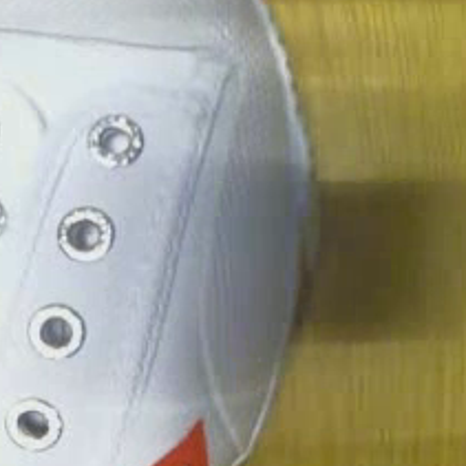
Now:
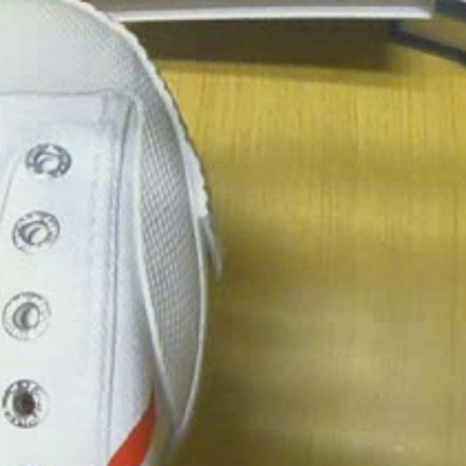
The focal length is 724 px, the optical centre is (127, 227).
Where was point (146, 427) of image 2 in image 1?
moved
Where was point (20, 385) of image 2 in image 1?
moved
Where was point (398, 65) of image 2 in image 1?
out of view
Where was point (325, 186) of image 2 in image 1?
out of view
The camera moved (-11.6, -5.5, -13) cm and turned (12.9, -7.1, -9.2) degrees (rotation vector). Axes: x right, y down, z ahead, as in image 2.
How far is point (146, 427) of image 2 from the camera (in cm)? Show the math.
Match in image 1: it moved, so can't triangulate
Estimated depth ~ 12.4 cm
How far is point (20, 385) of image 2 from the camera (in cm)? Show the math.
Match in image 1: it moved, so can't triangulate
Estimated depth ~ 12.5 cm
